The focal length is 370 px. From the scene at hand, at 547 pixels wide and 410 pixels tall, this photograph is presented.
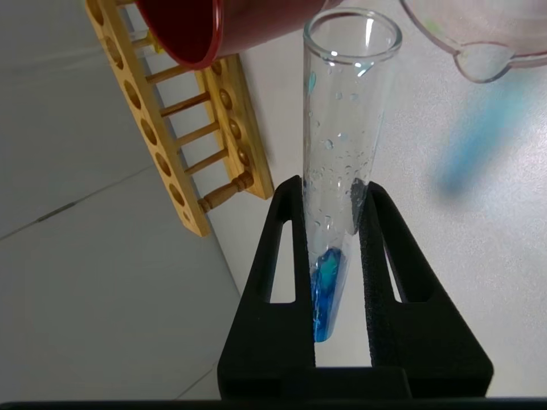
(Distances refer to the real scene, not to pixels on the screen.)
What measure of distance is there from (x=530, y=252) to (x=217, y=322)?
603 mm

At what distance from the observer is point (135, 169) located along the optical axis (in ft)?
1.704

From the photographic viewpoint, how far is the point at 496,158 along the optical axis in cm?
17.0

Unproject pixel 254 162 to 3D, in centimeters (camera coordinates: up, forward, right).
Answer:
(4.0, 34.6, -1.6)

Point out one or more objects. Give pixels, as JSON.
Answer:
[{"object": "blue liquid", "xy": [325, 296]}, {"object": "clear container", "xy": [480, 62]}]

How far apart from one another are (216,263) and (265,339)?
0.597 meters

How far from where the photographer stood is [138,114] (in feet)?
0.947

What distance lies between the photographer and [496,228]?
7.42 inches

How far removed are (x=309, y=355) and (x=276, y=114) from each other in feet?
0.830

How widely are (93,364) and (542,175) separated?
617 millimetres

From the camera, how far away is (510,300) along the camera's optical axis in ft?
0.671

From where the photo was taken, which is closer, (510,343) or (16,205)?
(510,343)

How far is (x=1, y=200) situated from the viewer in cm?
43.6

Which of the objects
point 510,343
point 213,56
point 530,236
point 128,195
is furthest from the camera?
point 128,195

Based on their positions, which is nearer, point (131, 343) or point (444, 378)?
point (444, 378)

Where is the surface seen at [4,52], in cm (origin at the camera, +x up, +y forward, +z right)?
(15.6, 39.1, -27.3)

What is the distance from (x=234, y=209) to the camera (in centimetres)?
49.5

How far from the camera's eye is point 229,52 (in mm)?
161
